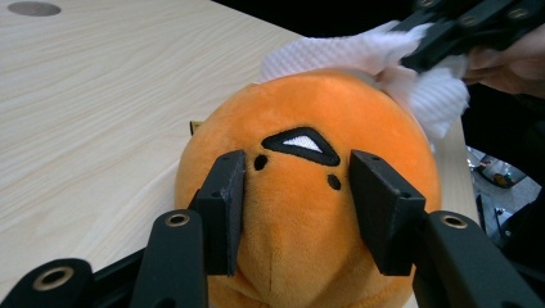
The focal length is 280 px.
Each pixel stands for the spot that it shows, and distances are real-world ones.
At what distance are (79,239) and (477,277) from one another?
17.3 cm

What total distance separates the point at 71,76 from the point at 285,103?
240 mm

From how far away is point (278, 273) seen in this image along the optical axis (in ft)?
0.266

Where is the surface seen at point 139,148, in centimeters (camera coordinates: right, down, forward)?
(-9.8, -0.4, 20.5)

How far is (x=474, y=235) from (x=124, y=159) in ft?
0.655

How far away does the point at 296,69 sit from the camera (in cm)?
13.3

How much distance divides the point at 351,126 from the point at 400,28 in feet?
0.292

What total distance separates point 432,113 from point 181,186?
0.467 ft

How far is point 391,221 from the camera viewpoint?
0.230 feet

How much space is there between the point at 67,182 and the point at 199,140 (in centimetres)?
11.2

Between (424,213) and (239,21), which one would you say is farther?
(239,21)

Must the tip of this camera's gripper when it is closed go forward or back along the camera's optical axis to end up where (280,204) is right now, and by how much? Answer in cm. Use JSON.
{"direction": "back", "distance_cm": 2.6}

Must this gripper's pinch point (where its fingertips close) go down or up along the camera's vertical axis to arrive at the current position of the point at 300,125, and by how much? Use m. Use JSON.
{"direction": "up", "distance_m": 0.018}

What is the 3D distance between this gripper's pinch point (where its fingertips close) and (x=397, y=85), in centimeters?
7.6

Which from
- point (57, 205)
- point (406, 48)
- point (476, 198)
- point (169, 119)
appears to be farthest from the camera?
point (476, 198)

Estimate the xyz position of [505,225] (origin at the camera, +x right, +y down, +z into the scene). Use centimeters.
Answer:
(105.6, 32.2, 125.2)

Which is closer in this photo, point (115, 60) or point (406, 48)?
point (406, 48)

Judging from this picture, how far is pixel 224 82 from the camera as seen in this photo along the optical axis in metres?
0.298

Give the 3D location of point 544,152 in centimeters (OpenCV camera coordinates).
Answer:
(29.7, -0.2, 30.3)

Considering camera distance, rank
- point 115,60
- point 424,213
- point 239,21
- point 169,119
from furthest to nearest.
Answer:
1. point 239,21
2. point 115,60
3. point 169,119
4. point 424,213

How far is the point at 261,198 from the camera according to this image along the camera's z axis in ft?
0.293

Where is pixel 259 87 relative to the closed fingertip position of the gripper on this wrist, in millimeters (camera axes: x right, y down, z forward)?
(-15, -36, 8)

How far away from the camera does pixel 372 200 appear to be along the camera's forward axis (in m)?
0.079

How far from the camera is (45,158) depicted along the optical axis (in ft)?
0.592

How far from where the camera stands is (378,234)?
76 millimetres

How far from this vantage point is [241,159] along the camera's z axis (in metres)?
0.092
